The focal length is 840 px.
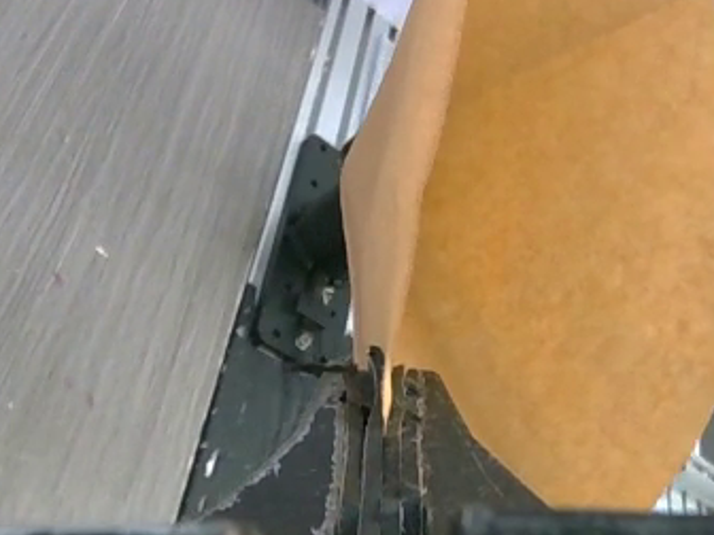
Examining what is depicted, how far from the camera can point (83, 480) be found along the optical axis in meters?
0.443

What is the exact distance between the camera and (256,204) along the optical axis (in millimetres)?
610

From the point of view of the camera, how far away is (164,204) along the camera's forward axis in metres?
0.553

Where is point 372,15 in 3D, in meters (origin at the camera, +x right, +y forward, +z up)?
(0.016, 0.821, 0.247)

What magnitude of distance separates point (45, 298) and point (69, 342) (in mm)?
28

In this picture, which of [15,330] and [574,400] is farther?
[15,330]

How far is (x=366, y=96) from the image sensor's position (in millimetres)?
758

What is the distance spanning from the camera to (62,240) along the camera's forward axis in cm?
49.3

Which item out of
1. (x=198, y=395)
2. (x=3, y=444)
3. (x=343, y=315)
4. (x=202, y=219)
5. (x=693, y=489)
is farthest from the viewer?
(x=693, y=489)

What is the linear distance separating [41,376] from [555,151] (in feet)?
1.208

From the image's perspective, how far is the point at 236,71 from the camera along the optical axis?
65.5 centimetres

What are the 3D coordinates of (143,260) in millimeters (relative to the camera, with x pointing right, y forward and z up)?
(-132, 525, 5)

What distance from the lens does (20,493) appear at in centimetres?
41.9

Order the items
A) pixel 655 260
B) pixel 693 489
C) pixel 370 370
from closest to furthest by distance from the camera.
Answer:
pixel 370 370
pixel 655 260
pixel 693 489

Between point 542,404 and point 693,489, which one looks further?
point 693,489

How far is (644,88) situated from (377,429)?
0.086 m

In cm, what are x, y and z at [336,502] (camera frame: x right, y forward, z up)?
(-0.2, 8.2, -2.3)

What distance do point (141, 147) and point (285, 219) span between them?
4.52 inches

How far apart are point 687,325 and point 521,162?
4.4 centimetres

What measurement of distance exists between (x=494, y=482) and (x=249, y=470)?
1.460 ft

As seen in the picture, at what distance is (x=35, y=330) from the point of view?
459mm

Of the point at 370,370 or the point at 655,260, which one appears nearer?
the point at 370,370

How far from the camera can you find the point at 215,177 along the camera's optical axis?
0.593m
